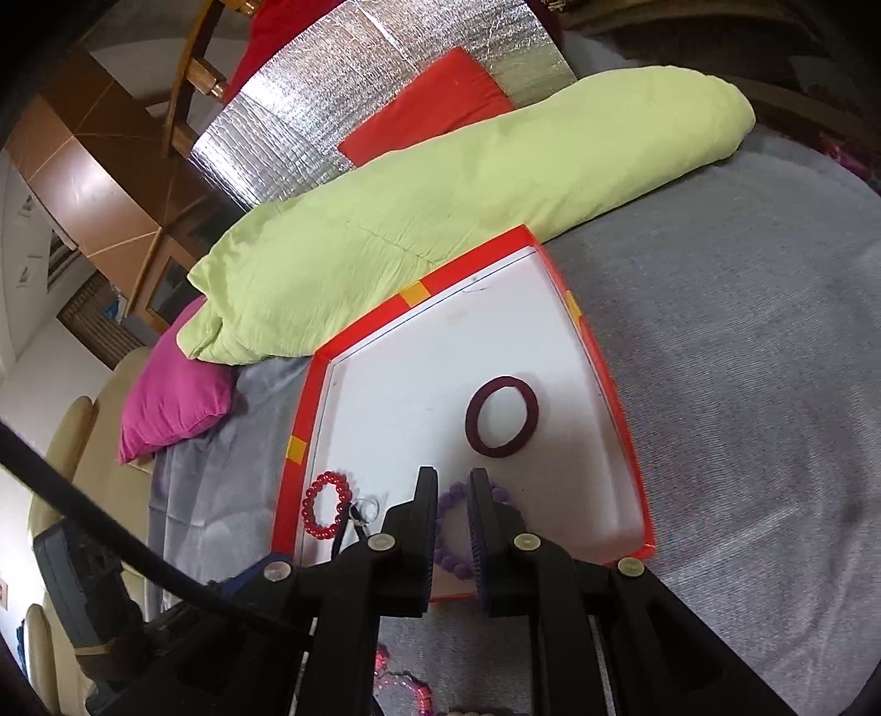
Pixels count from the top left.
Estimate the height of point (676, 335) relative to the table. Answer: 0.0 cm.
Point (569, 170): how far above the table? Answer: 5.5 cm.
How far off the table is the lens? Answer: 16.5 cm.
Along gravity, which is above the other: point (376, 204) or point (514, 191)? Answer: Point (376, 204).
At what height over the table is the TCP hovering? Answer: 6.2 cm.
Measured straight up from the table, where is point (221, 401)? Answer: 5.5 cm.
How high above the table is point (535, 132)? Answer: 9.2 cm.
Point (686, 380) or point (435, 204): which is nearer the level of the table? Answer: Point (686, 380).
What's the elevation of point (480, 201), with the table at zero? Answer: 6.1 cm.
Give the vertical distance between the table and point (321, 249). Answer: 11.1 cm.
